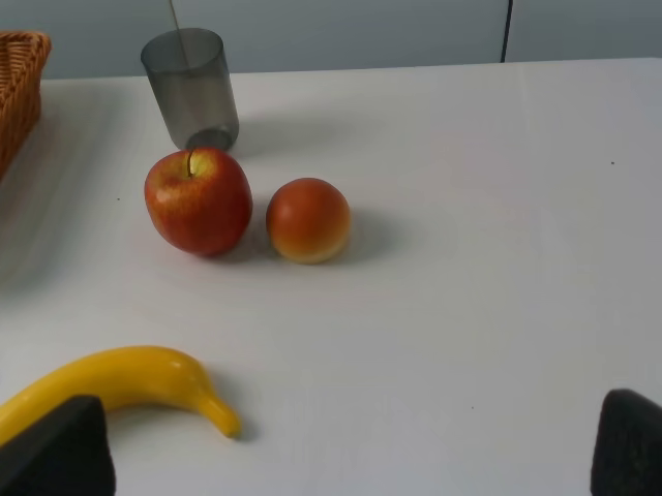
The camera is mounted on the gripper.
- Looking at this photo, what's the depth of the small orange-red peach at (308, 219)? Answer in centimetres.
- 45.5 cm
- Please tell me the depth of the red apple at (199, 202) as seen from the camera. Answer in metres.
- 0.452 m
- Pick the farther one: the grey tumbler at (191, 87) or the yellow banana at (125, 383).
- the grey tumbler
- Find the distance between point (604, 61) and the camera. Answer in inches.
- 24.8 in
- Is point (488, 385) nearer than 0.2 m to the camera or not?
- no
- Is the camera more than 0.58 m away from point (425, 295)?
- no
